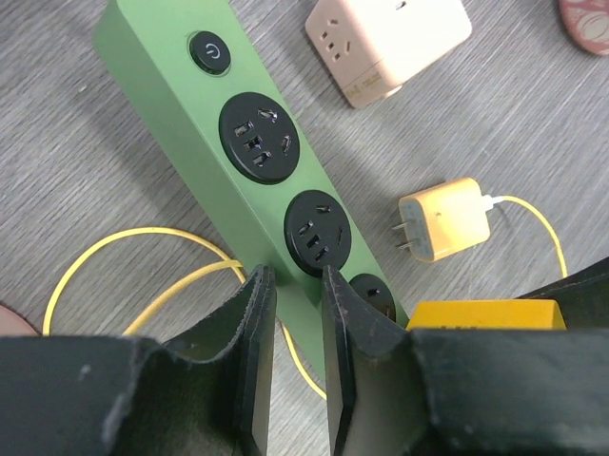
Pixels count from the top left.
To grasp the plug at column 444, row 220, the gripper must open about 42 mm.
Based on the photo, the length of the plug at column 444, row 220 is estimated at 60 mm.
Of the white adapter at column 373, row 43 and the plug at column 444, row 220, the camera is farther from the plug.
The depth at the socket at column 316, row 225 is 151 mm.
